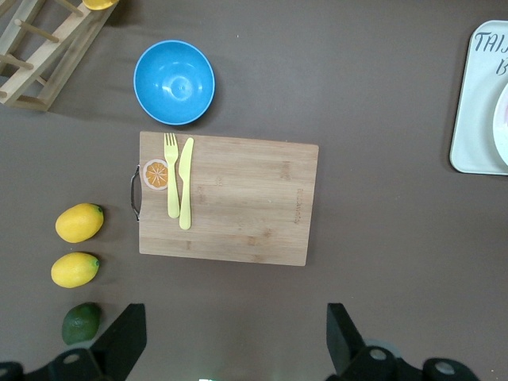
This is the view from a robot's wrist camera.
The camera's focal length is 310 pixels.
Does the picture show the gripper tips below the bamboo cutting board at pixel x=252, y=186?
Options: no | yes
yes
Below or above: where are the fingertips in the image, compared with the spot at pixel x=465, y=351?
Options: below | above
above
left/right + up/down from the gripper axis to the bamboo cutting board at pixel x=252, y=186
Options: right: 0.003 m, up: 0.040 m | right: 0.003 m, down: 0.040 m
right: 0.003 m, up: 0.040 m
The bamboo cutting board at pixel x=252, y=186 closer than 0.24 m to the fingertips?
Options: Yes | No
No
